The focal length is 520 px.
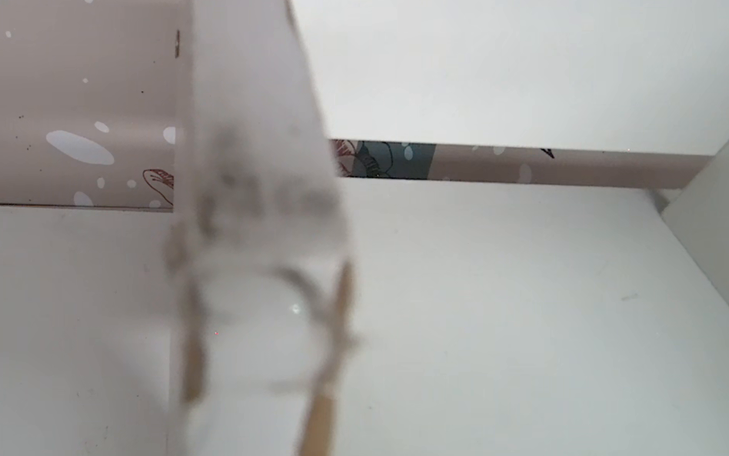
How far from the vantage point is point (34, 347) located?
35.8cm

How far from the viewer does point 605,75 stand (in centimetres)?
17.6

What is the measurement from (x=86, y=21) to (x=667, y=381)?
1.342ft

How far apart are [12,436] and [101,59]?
28.7 centimetres

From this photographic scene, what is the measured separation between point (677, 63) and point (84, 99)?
411 mm

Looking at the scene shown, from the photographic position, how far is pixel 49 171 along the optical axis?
445 mm

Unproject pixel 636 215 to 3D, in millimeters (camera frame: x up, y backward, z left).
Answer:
(5, -230, -95)

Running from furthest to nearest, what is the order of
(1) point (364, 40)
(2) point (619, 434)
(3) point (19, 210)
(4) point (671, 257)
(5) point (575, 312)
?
(3) point (19, 210)
(4) point (671, 257)
(5) point (575, 312)
(2) point (619, 434)
(1) point (364, 40)

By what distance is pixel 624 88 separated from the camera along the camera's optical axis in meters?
0.18

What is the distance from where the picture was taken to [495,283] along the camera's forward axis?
0.626ft

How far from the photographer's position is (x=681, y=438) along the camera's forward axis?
17.3 cm

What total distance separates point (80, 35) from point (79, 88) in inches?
1.83

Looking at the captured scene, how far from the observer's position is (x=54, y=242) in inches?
16.55

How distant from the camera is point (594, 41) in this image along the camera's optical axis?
16.6 centimetres

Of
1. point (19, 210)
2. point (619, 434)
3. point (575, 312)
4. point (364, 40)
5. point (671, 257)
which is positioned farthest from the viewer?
point (19, 210)

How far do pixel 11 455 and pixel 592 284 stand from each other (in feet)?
1.16

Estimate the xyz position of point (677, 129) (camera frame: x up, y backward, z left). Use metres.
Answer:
(0.030, -0.200, -0.094)

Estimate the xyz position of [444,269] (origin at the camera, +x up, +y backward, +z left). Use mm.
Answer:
(-13, -188, -23)

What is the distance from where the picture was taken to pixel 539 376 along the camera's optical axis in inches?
6.77

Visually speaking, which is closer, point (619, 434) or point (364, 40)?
point (364, 40)

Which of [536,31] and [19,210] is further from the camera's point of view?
[19,210]

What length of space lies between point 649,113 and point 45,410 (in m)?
0.38
